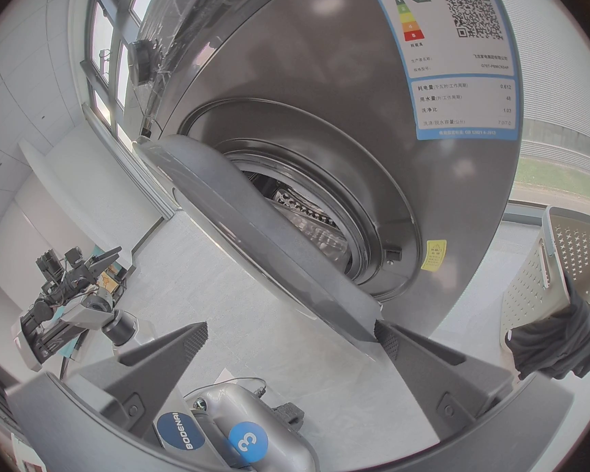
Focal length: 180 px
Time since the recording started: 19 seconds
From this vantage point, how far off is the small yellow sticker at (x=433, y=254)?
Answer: 0.151 m
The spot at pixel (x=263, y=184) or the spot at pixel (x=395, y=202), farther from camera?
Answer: the spot at pixel (x=263, y=184)
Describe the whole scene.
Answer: A wide-angle view looks past two dark gripper fingers at a grey front-loading washing machine with its door open. A light basket with dark fabric hanging over its side stands on the right, and robotic equipment is on the left. The room has a pale floor and windows.
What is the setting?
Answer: A bright room with a pale floor
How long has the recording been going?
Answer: The recording has been going for 19 seconds.
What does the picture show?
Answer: It shows a robot gripper in front of an open grey front-loading washing machine, with a laundry basket nearby.
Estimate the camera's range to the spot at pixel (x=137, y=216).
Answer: 2.225 m
